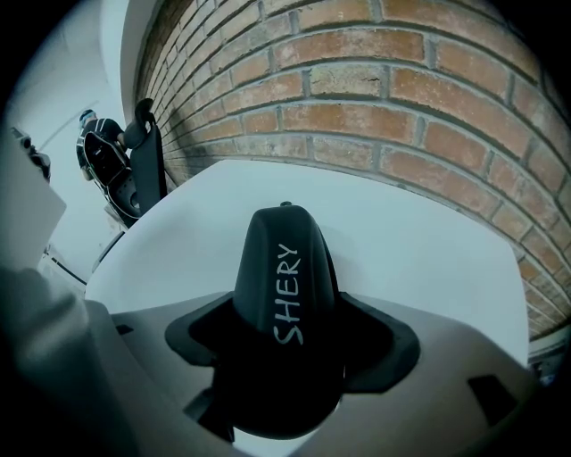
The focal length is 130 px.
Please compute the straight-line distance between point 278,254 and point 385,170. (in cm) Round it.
Somewhere around 23 centimeters.
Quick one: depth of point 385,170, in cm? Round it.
The camera is 19 centimeters from point 385,170.
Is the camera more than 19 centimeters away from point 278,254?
No
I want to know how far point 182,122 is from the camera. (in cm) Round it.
Around 41 centimeters.
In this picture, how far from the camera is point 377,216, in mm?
159 millimeters or so.
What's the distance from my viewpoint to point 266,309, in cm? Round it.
Roughly 8 centimeters.
